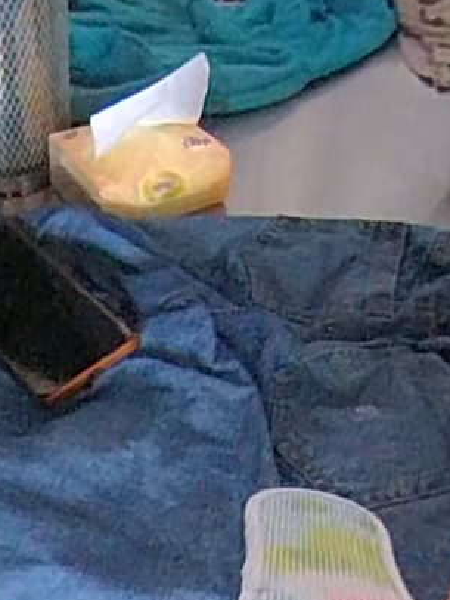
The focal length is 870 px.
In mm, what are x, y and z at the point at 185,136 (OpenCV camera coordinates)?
(-32, -129, 686)

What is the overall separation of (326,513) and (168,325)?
207mm

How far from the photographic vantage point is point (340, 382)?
1.754ft

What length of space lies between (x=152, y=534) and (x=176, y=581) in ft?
0.10

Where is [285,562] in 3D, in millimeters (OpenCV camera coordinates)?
(23, 99, 331)

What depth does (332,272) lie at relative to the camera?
2.104 ft

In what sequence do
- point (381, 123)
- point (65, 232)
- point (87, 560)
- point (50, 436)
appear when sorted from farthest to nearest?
point (381, 123) → point (65, 232) → point (50, 436) → point (87, 560)

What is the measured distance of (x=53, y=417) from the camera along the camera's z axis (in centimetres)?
51.8

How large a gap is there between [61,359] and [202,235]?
166mm

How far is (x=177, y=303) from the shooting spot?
0.58 metres

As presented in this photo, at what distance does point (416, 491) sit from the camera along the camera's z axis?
1.606 feet

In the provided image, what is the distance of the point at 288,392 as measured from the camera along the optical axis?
534 mm

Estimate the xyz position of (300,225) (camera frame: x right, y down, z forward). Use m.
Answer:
(0.058, -0.058, 0.683)

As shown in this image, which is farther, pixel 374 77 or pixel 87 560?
pixel 374 77

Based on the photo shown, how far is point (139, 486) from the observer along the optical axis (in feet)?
1.62

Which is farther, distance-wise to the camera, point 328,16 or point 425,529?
point 328,16

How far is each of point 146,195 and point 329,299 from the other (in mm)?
169

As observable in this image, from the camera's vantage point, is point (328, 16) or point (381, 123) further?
point (328, 16)

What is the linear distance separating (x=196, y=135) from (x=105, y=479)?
0.31m

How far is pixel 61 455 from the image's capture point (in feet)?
1.63

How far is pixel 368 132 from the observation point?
0.88m

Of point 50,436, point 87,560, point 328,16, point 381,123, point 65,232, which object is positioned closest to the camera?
point 87,560
